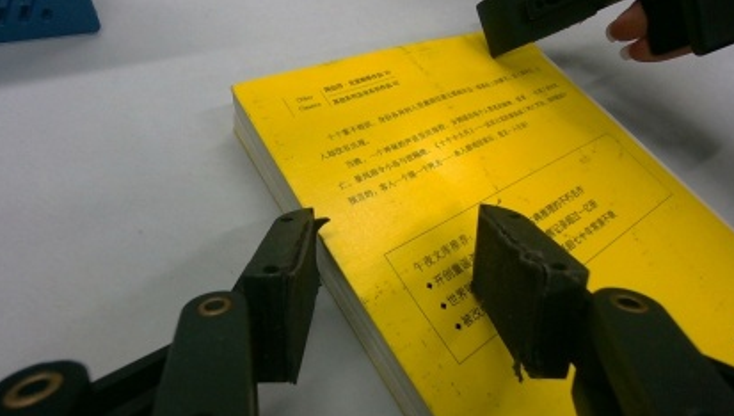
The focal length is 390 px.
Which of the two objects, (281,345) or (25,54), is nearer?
(281,345)

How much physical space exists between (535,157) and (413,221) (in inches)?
2.74

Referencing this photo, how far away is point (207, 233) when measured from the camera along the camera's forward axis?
11.6 centimetres

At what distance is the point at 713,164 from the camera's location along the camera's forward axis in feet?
0.660

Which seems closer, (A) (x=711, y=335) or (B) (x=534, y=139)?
(A) (x=711, y=335)

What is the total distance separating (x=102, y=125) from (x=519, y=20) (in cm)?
15.9

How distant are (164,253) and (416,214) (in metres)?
0.072

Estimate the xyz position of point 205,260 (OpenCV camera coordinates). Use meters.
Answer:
(-0.047, 0.015, 0.111)

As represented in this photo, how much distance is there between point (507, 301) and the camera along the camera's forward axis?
0.256 feet

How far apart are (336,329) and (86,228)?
0.251ft

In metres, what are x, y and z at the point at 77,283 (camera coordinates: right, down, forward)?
(-0.076, 0.020, 0.100)

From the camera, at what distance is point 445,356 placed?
8.4 cm

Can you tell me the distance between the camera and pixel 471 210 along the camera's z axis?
4.17 inches

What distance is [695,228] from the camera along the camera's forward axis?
0.136 m

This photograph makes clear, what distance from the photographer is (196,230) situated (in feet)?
0.379

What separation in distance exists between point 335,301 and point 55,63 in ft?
0.428

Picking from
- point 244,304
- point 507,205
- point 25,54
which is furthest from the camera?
point 25,54

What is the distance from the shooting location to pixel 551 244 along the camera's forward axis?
7.6cm

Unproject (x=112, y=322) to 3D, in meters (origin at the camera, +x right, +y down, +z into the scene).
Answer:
(-0.065, 0.029, 0.097)

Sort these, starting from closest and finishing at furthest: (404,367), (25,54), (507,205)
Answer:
(404,367) → (507,205) → (25,54)

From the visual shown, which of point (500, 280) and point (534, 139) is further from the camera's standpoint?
point (534, 139)

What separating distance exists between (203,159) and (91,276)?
0.048 meters

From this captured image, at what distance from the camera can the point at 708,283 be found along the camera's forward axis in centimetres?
11.8
